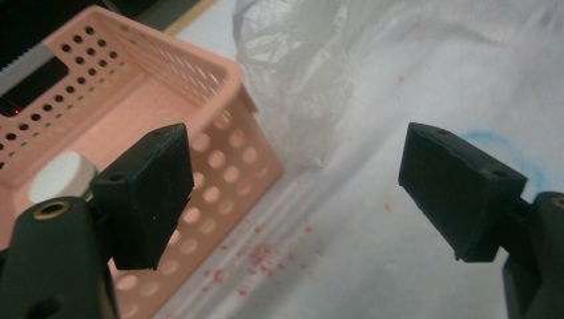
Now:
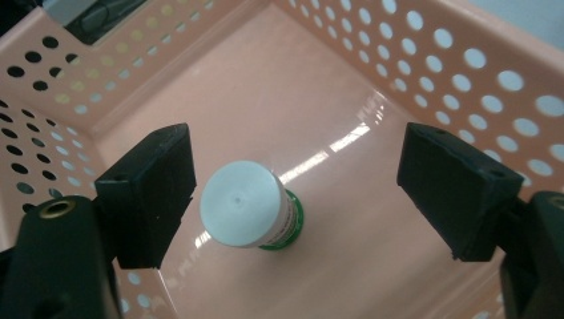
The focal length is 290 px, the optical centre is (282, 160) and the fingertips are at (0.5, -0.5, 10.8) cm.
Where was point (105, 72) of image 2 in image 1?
[22, 135]
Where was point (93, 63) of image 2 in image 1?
[12, 129]
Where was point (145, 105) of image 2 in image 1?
[56, 158]
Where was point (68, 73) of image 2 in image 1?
out of view
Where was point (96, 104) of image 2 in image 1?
[14, 161]
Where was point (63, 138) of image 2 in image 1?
out of view
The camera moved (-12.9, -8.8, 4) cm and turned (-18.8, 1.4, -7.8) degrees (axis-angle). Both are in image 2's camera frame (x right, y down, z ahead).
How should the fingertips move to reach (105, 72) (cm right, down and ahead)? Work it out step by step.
In image 1: (22, 135)
Lens distortion: small
Corrected for the turn = (22, 135) rotated by (18.8, -1.4, 7.8) degrees = (-8, -12)
Parallax in x = -8 - 105 = -113 px
Pixels from centre = -8 - 282 = -290 px
Depth = (focal length * move right - pixels from centre * move ahead) / parallax = (290 * (-12.9) - (-290) * 4) / (-113) = (-3741 - (-1160)) / (-113) = -2581 / (-113) = 22.8 cm
Right of the camera: about -14.1 cm
Down from the camera: about -7.0 cm
Offset = (right, down, depth) - fingertips = (-14.1, -7.0, 22.8) - (0.5, -0.5, 10.8) = (-14.6, -6.5, 12.0) cm
Between the fingers? no
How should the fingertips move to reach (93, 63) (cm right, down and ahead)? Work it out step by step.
In image 1: (12, 129)
Lens distortion: small
Corrected for the turn = (12, 129) rotated by (18.8, -1.4, 7.8) degrees = (-21, -21)
Parallax in x = -21 - 93 = -114 px
Pixels from centre = -21 - 282 = -303 px
Depth = (focal length * move right - pixels from centre * move ahead) / parallax = (290 * (-12.9) - (-303) * 4) / (-114) = (-3741 - (-1212)) / (-114) = -2529 / (-114) = 22.2 cm
Right of the camera: about -14.6 cm
Down from the camera: about -7.5 cm
Offset = (right, down, depth) - fingertips = (-14.6, -7.5, 22.2) - (0.5, -0.5, 10.8) = (-15.1, -7.0, 11.4) cm
Between the fingers? no
